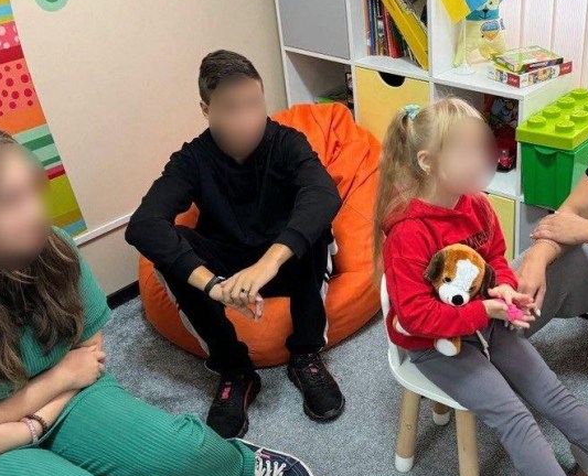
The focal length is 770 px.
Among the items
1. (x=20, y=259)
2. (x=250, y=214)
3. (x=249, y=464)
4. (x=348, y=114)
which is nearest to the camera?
(x=20, y=259)

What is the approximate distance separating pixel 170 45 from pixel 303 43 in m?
0.46

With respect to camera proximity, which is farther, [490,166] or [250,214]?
[250,214]

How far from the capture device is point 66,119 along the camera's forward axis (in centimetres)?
225

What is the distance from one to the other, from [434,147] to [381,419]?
2.60 ft

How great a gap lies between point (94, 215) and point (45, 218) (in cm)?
102

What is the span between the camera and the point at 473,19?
2.25 meters

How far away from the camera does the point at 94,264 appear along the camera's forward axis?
244 centimetres

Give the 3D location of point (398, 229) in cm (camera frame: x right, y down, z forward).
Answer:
(20, -2, 143)

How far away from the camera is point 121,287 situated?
252 centimetres

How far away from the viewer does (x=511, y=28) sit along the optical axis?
92.1 inches

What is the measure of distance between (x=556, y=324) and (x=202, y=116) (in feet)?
4.24

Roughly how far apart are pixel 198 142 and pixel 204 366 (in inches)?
24.3

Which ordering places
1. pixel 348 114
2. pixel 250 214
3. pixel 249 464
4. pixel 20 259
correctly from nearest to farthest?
pixel 20 259 → pixel 249 464 → pixel 250 214 → pixel 348 114

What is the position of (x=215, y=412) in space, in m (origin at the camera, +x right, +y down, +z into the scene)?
(-0.19, 0.42, 1.92)

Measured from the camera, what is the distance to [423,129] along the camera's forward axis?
1389 mm

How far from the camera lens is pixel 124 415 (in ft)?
4.97

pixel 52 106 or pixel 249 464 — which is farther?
pixel 52 106

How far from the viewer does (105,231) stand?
2.43 metres

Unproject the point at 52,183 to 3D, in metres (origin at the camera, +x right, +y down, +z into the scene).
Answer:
(-0.67, -0.15, 2.26)

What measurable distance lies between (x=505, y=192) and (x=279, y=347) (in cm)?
83

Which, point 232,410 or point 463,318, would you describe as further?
point 232,410

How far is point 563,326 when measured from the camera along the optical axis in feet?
6.91
